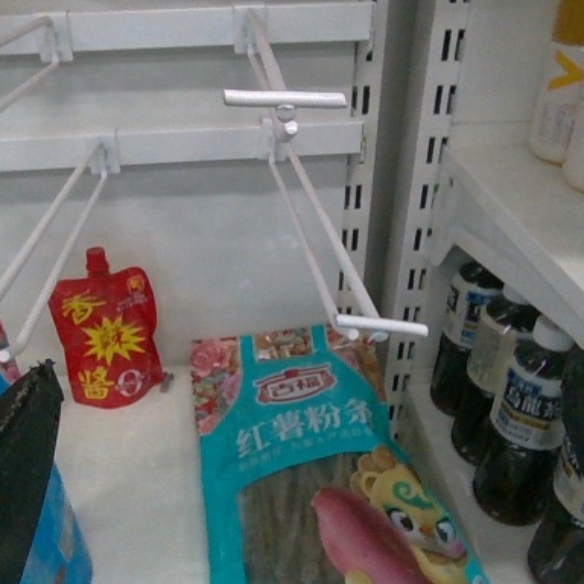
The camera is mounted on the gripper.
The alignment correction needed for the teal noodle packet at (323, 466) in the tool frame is 5 centimetres right and 33 centimetres down.
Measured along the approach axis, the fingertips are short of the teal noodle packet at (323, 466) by 26 centimetres.
